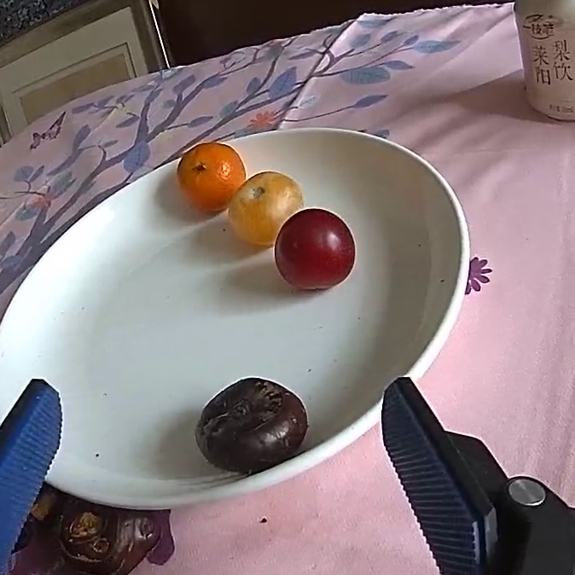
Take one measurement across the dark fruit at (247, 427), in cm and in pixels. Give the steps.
Real size: about 4.3 cm
Endpoints: (200, 452), (301, 401)
Size in the image = sqrt((301 - 200)^2 + (452 - 401)^2) = 113 px
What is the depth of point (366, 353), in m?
0.218
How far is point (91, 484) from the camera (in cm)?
18.9
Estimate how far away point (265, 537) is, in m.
0.179
